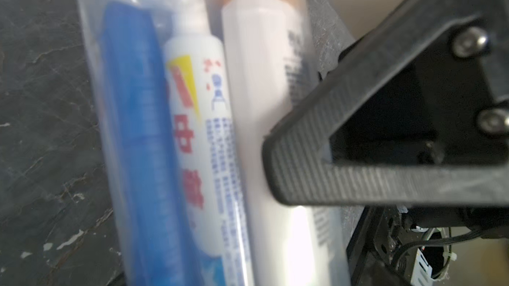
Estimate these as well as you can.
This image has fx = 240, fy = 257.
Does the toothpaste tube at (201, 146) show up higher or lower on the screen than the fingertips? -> higher
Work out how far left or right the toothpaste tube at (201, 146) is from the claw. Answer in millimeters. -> left by 14
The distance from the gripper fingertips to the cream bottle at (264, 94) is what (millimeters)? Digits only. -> 68
